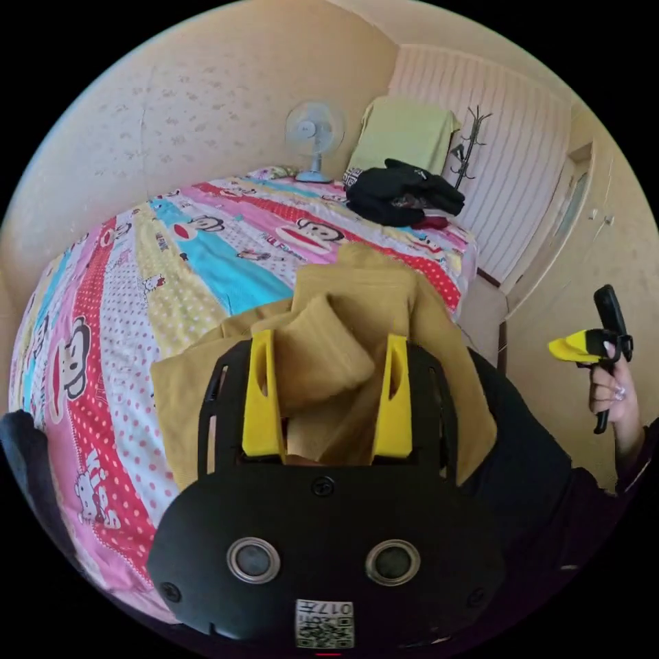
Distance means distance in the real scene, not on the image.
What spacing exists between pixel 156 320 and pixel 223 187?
1269 mm

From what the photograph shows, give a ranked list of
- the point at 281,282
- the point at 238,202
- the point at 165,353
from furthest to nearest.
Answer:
1. the point at 238,202
2. the point at 281,282
3. the point at 165,353

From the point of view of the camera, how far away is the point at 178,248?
1.298ft

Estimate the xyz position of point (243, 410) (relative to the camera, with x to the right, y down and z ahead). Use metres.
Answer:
(-0.036, 0.031, 0.072)

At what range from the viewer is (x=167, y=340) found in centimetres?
23.1

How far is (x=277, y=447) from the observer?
0.06m

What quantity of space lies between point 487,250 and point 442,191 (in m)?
2.19

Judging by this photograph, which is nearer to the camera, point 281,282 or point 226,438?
point 226,438

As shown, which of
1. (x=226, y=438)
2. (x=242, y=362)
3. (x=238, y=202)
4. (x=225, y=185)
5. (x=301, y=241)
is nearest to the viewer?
(x=226, y=438)

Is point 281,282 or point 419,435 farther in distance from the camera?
point 281,282

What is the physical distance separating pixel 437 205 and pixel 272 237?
0.79 m

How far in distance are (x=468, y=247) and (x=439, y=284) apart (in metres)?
0.66

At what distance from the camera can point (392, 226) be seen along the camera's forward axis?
2.331ft

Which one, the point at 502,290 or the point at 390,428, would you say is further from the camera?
the point at 502,290

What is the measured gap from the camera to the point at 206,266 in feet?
1.18

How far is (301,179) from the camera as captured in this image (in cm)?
120.1

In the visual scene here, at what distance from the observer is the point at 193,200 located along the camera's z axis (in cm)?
76.9

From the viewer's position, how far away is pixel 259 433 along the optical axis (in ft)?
0.21

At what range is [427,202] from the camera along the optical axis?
0.70 metres

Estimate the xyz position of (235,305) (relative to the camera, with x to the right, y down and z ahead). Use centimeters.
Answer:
(-15.9, -5.1, 29.7)

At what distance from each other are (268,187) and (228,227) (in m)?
0.80

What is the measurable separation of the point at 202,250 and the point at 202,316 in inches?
9.93

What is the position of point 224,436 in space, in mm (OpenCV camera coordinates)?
(-41, 39, 62)
